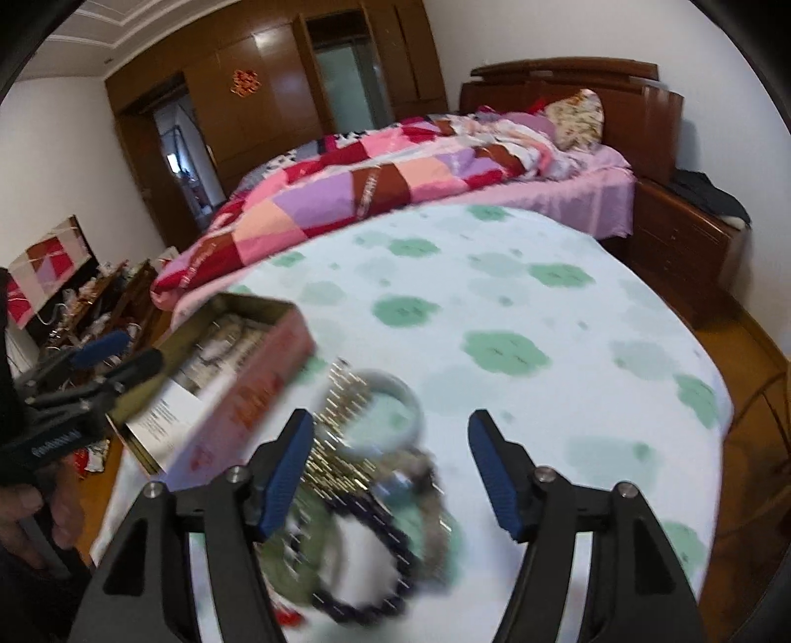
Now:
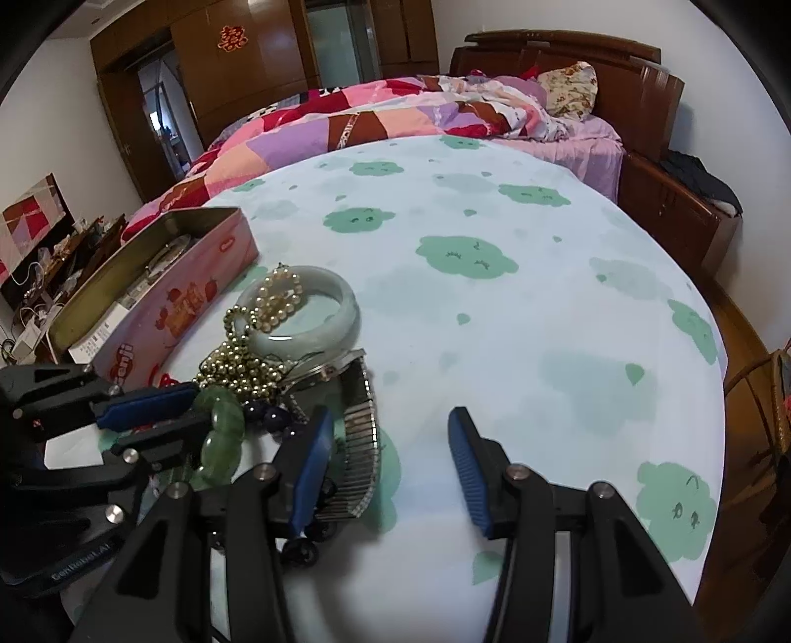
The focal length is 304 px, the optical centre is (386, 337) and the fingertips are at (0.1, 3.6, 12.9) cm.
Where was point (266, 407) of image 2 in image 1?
[351, 500]
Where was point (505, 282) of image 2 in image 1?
[540, 378]
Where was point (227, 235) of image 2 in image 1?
[286, 332]
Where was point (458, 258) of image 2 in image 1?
[499, 354]
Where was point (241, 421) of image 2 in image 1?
[325, 512]
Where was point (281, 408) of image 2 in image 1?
[363, 500]
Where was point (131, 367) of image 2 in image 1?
[211, 460]
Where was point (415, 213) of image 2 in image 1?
[456, 303]
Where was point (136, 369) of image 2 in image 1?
[215, 461]
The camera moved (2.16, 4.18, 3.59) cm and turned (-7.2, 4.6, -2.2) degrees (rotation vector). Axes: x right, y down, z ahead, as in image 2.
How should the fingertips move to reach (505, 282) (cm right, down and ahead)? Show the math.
In image 1: (540, 378)
Lens distortion: too large to triangulate
Depth ≈ 17.5 cm
Right of the camera ≈ 7.3 cm
Down from the camera ≈ -3.4 cm
Offset = (right, down, depth) − fingertips = (7.3, -3.4, 17.5) − (0.1, 3.6, 12.9) = (7.2, -7.0, 4.6) cm
Would closing now pinch that exact spot? no
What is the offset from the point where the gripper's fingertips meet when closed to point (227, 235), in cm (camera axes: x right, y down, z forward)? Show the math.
In image 1: (286, 332)
Lens distortion: too large to triangulate
Depth ≈ 20.7 cm
Right of the camera ≈ -12.6 cm
Down from the camera ≈ -8.1 cm
Offset = (right, down, depth) − fingertips = (-12.6, -8.1, 20.7) − (0.1, 3.6, 12.9) = (-12.7, -11.7, 7.8) cm
Would closing now pinch that exact spot? no
